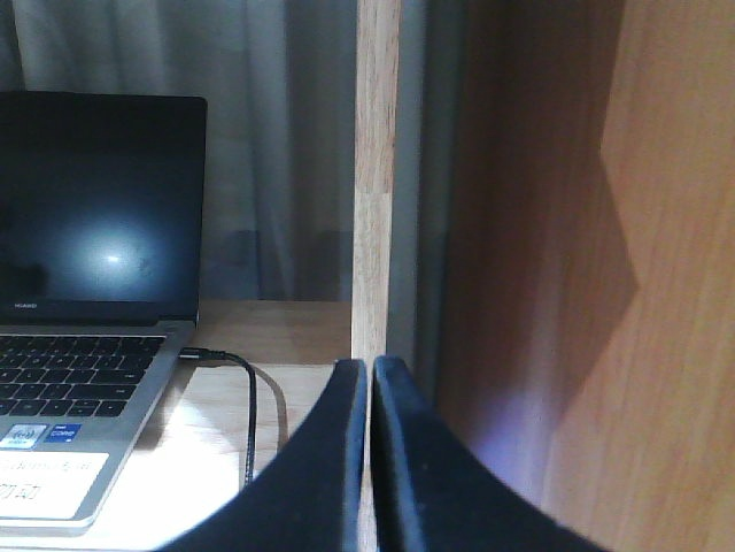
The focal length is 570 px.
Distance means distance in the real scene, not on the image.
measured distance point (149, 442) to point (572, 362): 30 cm.
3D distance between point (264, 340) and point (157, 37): 33 cm.
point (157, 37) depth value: 59 cm.
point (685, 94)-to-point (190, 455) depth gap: 9 cm.
